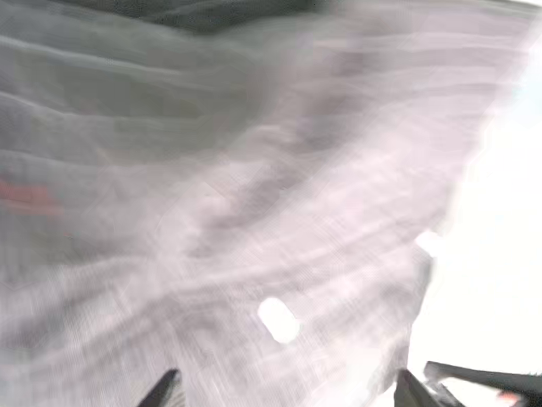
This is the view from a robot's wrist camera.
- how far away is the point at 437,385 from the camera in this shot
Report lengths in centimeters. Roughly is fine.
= 23
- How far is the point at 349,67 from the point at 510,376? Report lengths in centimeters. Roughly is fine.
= 21
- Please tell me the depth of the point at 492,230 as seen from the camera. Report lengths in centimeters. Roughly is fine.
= 31
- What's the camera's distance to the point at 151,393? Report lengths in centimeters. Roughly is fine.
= 9
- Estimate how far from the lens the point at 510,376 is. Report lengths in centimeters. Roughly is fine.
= 22
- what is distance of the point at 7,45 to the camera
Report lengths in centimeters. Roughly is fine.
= 10
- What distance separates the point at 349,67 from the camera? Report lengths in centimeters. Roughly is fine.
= 15
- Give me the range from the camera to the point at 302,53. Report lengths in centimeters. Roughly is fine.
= 14
